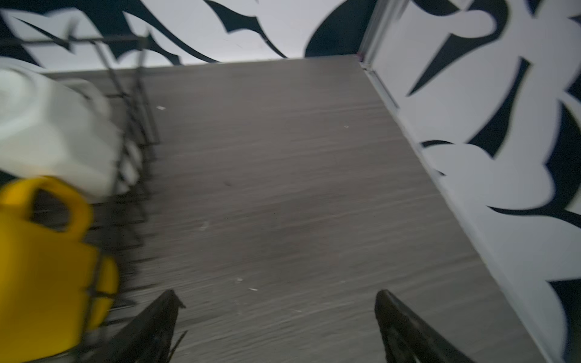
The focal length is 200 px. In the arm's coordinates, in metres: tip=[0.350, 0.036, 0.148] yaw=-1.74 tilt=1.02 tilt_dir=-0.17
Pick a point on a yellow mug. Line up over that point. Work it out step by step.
Yellow mug: pixel (47, 260)
Going straight down, the gripper lands at: (275, 308)
Error right in the picture ≈ -0.142 m
Error up in the picture ≈ 0.022 m
Picture right, in the arm's axes = (cos(yaw), sin(yaw)) = (cos(-1.74), sin(-1.74)) = (-0.168, -0.986)
Picture up, in the arm's axes = (-sin(yaw), cos(yaw)) = (0.986, -0.168)
Move = error right * picture right + error up * picture up = -0.142 * (-0.168, -0.986) + 0.022 * (0.986, -0.168) = (0.046, 0.136) m
New position = tip + move = (0.350, 0.036) + (0.046, 0.136) = (0.396, 0.172) m
Distance to move = sqrt(0.046^2 + 0.136^2) = 0.144 m
Already lined up (within 0.02 m)? 0.144 >= 0.02, so no
